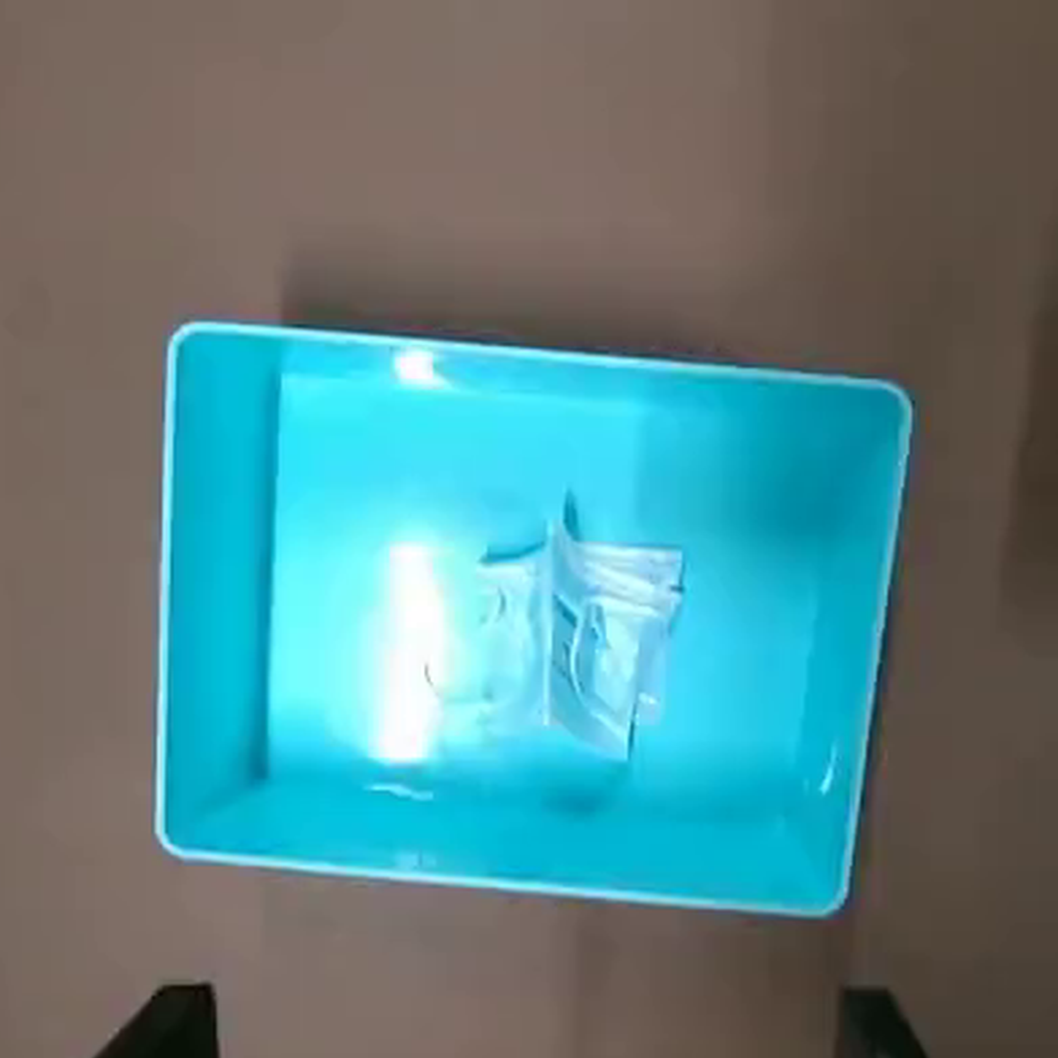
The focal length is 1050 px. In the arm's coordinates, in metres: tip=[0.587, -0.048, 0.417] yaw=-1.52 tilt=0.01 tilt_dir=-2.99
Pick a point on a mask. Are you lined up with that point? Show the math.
Mask: at (556, 634)
Where the gripper would land: (586, 653)
Offset right in the picture: about -0.015 m
Offset up in the picture: about 0.011 m
Picture right, in the arm's axes = (cos(yaw), sin(yaw)) = (cos(-1.52), sin(-1.52)) = (0.051, -0.999)
Picture up, in the arm's axes = (-sin(yaw), cos(yaw)) = (0.999, 0.051)
Move = offset right * picture right + offset up * picture up = -0.015 * (0.051, -0.999) + 0.011 * (0.999, 0.051) = (0.010, 0.016) m
Target = tip + move = (0.587, -0.048) + (0.010, 0.016) = (0.597, -0.032) m
Distance to move = sqrt(0.010^2 + 0.016^2) = 0.019 m
Lined up (within 0.02 m)? 0.019 < 0.02, so yes
